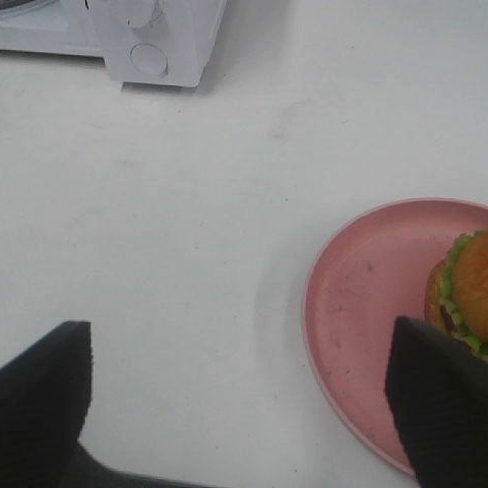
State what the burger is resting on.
The burger is on a round plate.
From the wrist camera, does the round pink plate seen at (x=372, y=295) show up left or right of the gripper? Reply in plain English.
The round pink plate seen at (x=372, y=295) is positioned to the gripper's right.
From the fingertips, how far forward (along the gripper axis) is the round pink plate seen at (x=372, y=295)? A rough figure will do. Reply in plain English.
The round pink plate seen at (x=372, y=295) lies ahead of the gripper tips, along the gripper axis, by 23 cm.
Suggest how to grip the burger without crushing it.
Gently, by its sides
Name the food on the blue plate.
The plate is pink, not blue, and it holds a burger.
